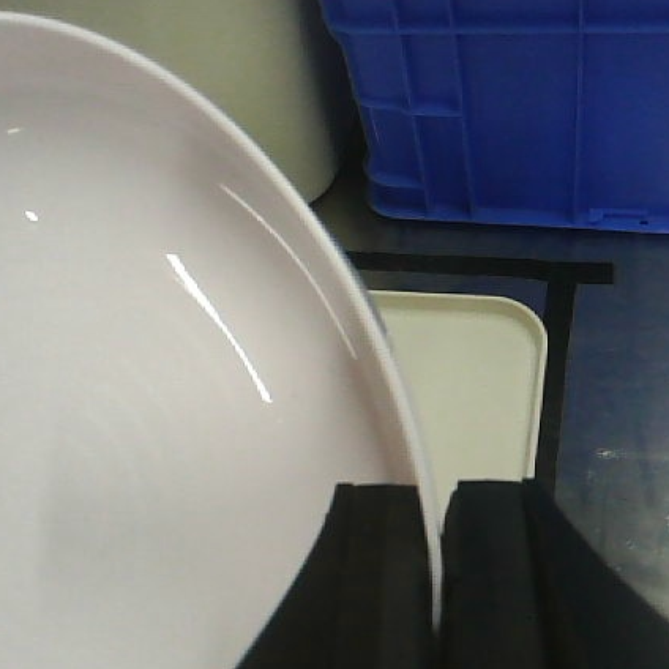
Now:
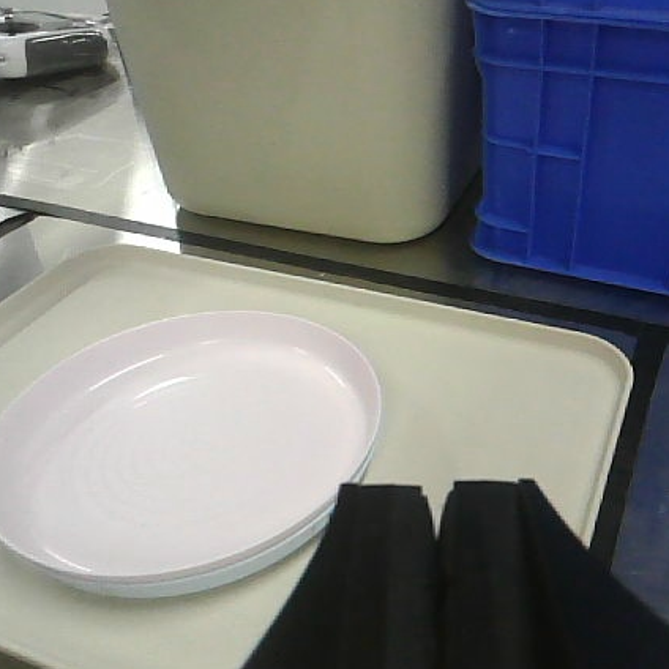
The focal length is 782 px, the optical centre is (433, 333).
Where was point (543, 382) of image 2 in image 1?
[464, 357]
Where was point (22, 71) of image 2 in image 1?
out of view
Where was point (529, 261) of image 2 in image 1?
[430, 214]
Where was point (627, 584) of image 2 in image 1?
hidden
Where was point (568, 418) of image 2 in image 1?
[494, 394]
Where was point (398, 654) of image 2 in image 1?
on the gripper
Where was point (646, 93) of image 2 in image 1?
[512, 43]
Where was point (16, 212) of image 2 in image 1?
out of view
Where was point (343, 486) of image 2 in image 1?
on the gripper
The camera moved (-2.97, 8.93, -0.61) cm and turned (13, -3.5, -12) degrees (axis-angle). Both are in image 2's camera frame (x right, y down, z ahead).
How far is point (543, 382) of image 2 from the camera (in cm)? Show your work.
Match in image 1: (464, 357)
Lens distortion: small
Corrected for the turn = (464, 357) rotated by (-13, 3.5, 12) degrees = (489, 550)
Disparity in y = 550 - 382 = 168 px
Pixels from centre = 550 - 333 = 217 px
Depth = (focal length * move down - pixels from centre * move ahead) / disparity = (782 * 8.93 - 217 * (-0.61)) / 168 = (6983.26 - (-132.37)) / 168 = 7115.63 / 168 = 42.4 cm
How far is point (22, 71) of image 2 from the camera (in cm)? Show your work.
Match in image 1: out of view, so can't triangulate
Depth by eye: about 81.1 cm
